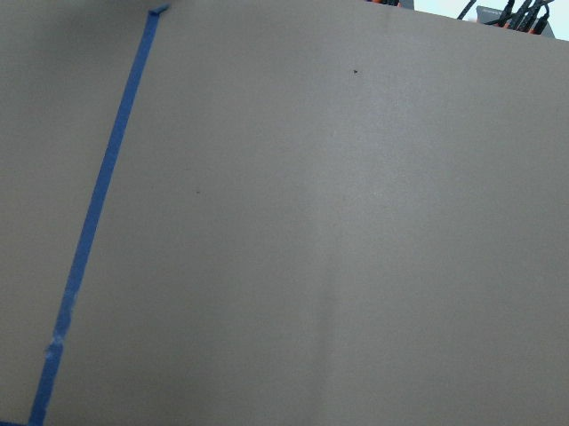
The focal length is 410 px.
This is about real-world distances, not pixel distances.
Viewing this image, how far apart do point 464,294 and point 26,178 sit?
13.91 inches

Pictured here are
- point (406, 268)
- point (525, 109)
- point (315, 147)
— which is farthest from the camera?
point (525, 109)

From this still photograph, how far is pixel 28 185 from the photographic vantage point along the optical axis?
0.315 meters

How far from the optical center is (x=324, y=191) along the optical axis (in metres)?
0.337

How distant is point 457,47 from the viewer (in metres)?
0.388

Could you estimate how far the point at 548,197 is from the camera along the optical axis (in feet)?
1.160

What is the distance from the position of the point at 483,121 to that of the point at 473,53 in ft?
0.232

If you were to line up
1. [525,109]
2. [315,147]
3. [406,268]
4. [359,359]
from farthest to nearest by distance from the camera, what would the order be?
1. [525,109]
2. [315,147]
3. [406,268]
4. [359,359]

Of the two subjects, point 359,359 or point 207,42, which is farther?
point 207,42

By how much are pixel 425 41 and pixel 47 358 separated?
0.409m

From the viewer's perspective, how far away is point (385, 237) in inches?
13.04

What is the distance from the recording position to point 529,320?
1.059ft

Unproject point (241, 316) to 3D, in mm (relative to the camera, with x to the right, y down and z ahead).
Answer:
(-33, 78, 304)

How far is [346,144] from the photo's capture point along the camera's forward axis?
0.351m

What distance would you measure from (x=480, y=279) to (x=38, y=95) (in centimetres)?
38.9

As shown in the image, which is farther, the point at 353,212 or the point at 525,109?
the point at 525,109

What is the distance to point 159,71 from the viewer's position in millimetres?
353

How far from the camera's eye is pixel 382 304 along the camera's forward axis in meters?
0.316

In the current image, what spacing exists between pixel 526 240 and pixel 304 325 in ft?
0.653

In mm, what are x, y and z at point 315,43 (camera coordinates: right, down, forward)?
(27, -153, 375)

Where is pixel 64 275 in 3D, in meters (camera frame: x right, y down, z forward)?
(-0.162, 0.047, 0.300)

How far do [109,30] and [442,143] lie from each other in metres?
0.307

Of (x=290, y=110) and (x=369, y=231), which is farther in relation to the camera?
(x=290, y=110)
